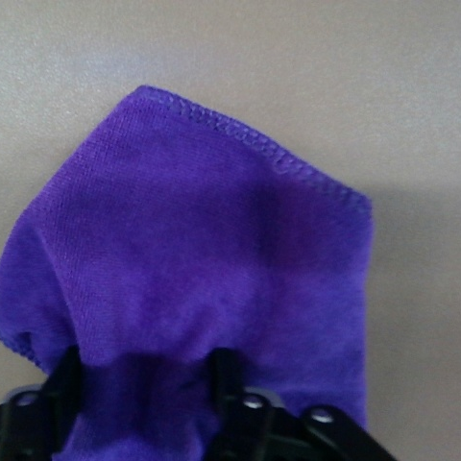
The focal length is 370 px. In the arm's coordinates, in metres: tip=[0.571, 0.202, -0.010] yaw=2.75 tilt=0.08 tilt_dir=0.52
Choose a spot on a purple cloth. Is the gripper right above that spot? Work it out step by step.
Purple cloth: at (182, 239)
Where the gripper would land: (150, 367)
Offset right in the image: about 0.015 m
Offset up in the image: about 0.061 m
Image right, in the arm's axes = (cos(yaw), sin(yaw)) = (cos(2.75), sin(2.75)) = (-0.924, 0.382)
Image up, in the arm's axes = (-sin(yaw), cos(yaw)) = (-0.382, -0.924)
Move = offset right * image right + offset up * image up = 0.015 * (-0.924, 0.382) + 0.061 * (-0.382, -0.924) = (-0.037, -0.051) m
Goal = tip + move = (0.571, 0.202) + (-0.037, -0.051) = (0.534, 0.151) m
Length of the move = sqrt((-0.037)^2 + (-0.051)^2) = 0.063 m
Lined up (within 0.02 m)? 0.063 >= 0.02, so no
